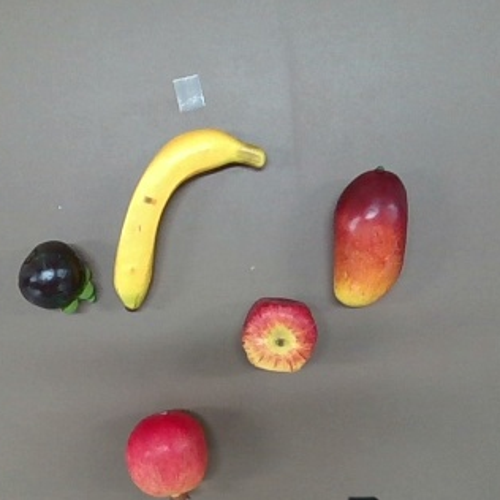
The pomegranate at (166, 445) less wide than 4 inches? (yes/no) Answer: Yes.
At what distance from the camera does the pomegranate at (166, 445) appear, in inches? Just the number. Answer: 21.5
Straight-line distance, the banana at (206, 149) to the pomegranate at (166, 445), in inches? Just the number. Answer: 10.4
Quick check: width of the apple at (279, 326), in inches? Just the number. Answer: 2.5
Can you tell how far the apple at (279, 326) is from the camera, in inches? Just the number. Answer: 20.7
